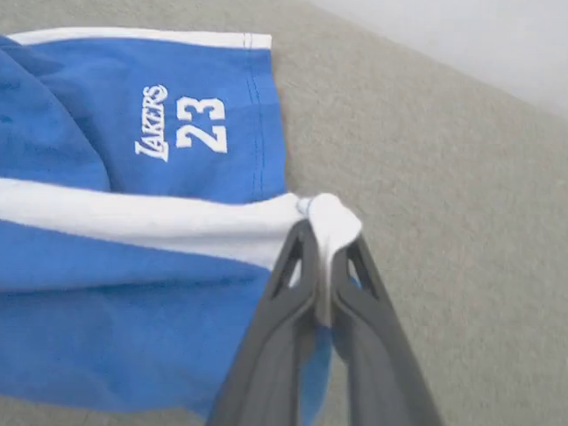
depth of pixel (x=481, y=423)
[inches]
8.4 in or so.
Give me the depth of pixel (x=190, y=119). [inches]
Approximately 11.0 in.
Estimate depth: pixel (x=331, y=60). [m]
0.352 m, roughly.
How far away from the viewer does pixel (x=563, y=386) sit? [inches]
Approximately 8.9 in.
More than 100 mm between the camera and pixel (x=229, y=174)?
Yes
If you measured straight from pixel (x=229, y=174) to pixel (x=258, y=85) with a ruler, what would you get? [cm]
Around 8.6 cm, point to point.
